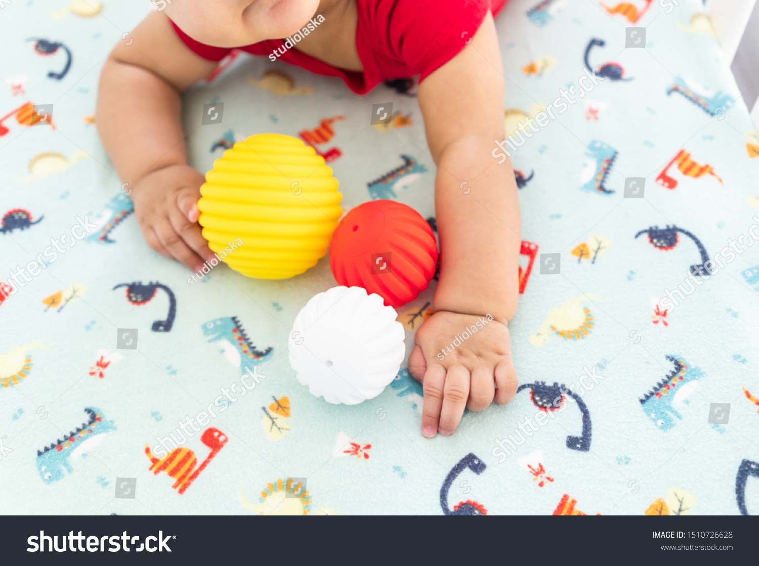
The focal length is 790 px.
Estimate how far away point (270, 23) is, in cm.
49.2
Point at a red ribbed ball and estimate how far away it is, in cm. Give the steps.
Location: (384, 251)
Edges: (335, 230), (434, 273)
Span in the image = sqrt((434 - 335)^2 + (273 - 230)^2) = 108 px
Real span ≈ 7.0 cm
Depth = focal length * real span / span in the image = 790 * 7.0 / 108 = 51.2 cm
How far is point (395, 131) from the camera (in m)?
0.630
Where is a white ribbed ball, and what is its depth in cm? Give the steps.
Location: (347, 344)
Edges: (329, 402), (365, 290)
Span in the image = sqrt((365 - 329)^2 + (402 - 290)^2) = 118 px
Real span ≈ 7.2 cm
Depth = focal length * real span / span in the image = 790 * 7.2 / 118 = 48.2 cm
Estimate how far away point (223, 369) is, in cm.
53.5
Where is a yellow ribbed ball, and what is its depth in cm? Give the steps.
Location: (270, 206)
Edges: (267, 133), (273, 277)
Span in the image = sqrt((273 - 267)^2 + (277 - 133)^2) = 144 px
Real span ≈ 9.5 cm
Depth = focal length * real span / span in the image = 790 * 9.5 / 144 = 52.1 cm
